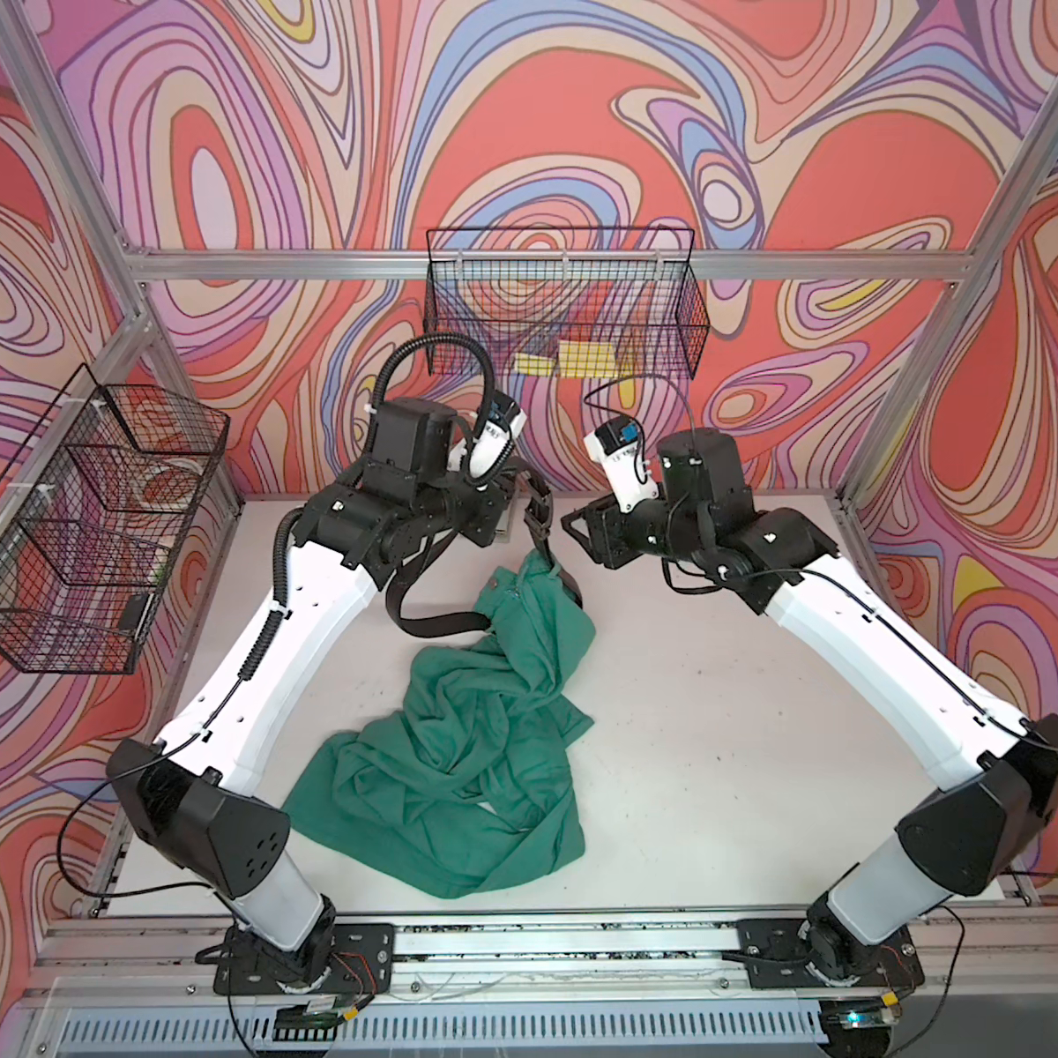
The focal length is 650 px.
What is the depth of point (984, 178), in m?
0.843
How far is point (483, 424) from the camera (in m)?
0.611
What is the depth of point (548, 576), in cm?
87.1
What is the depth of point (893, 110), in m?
0.795
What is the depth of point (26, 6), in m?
0.703
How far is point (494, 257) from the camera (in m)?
0.906
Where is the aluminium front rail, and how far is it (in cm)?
(989, 952), 76.6 cm
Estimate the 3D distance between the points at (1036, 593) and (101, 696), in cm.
123.7
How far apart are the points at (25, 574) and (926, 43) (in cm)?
118.0
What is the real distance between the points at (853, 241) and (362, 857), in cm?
107.7
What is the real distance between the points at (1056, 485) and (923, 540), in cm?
27.7
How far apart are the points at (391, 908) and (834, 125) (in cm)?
113.0
